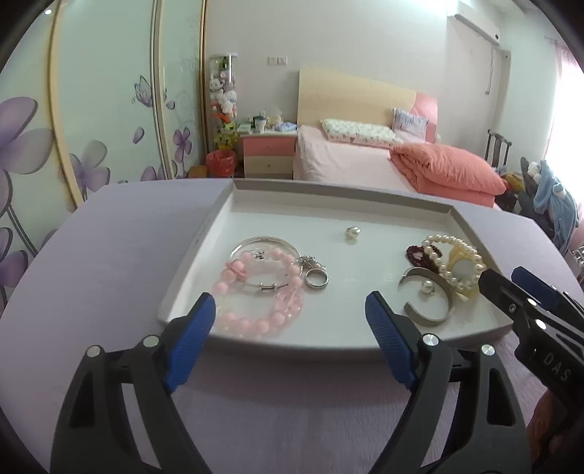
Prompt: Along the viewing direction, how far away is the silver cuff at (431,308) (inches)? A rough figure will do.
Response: 7 in

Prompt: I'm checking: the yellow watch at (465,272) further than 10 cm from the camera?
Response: yes

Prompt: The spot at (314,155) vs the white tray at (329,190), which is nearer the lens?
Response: the white tray at (329,190)

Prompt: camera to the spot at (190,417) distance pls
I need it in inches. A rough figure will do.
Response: 4 in

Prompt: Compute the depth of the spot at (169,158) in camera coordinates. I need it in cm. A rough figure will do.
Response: 125 cm

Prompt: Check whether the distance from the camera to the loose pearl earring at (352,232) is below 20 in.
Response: yes

